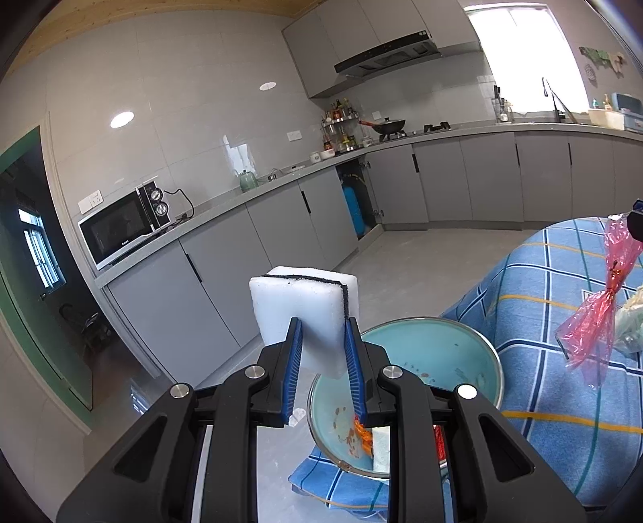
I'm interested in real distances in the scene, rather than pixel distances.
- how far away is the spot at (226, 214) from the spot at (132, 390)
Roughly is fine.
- Roughly 1.5 metres.
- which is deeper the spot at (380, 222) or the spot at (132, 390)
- The spot at (380, 222) is further away.
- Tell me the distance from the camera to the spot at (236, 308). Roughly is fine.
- Estimated at 1.2 metres.
